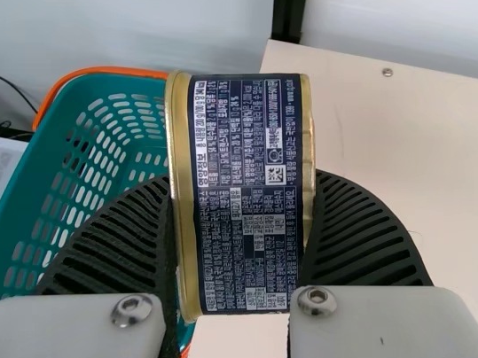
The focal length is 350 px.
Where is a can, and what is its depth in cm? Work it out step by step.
Location: (240, 133)
Opposite edges: (235, 75), (253, 312)
Size in pixels = √((253 - 235)² + (312 - 75)²) = 238 px
Actual size ≈ 8.1 cm
Depth = focal length · actual size / size in pixels = 350 · 8.1 / 238 = 11.9 cm
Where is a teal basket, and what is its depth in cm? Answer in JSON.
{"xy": [98, 143], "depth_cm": 58.0}
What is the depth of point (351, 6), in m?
0.485
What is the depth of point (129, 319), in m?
0.063
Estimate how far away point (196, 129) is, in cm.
11.1
